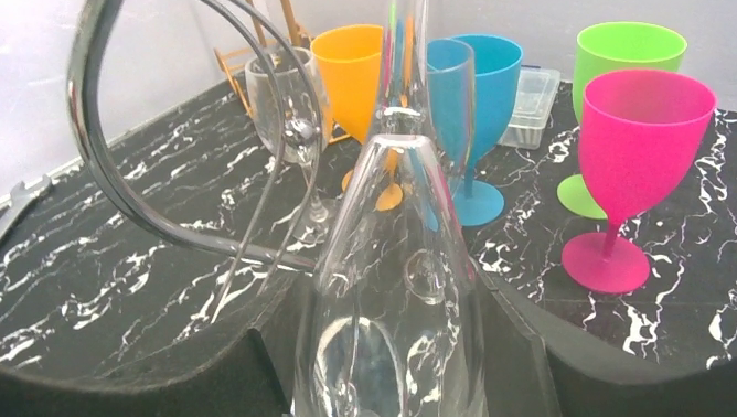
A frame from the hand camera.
**Is the spot at (706, 359) more distant from the camera than 0.2 m?**
Yes.

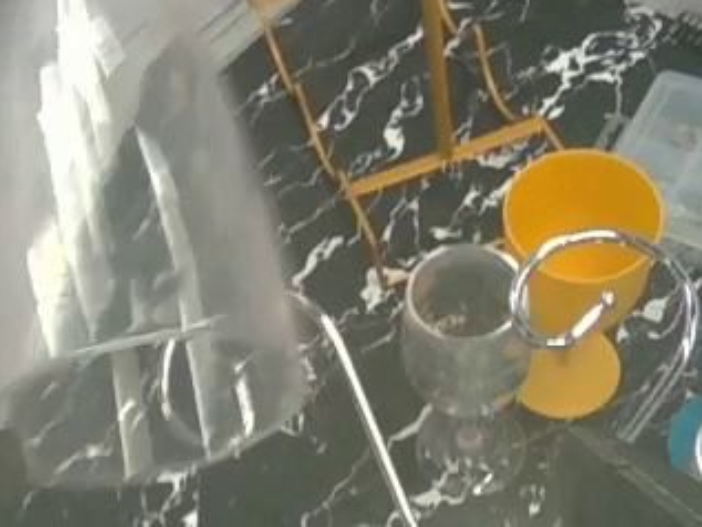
**Is the spot at (663, 492) more distant from the camera than 0.23 m?**
No.

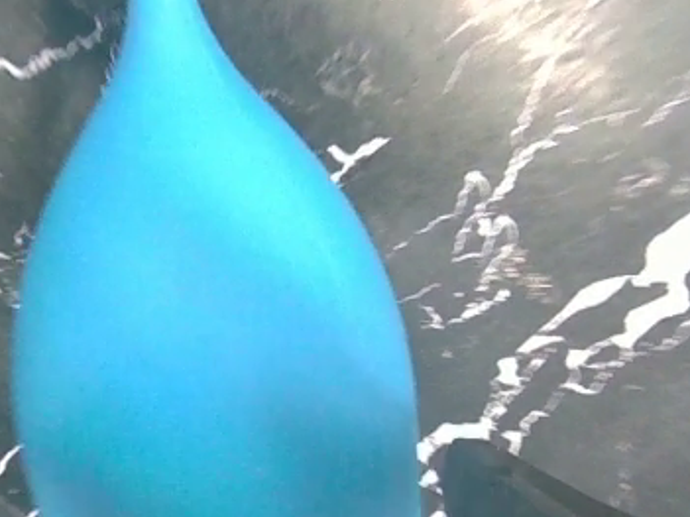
**Is the spot at (372, 223) more distant from the camera than 0.4 m?**
No.

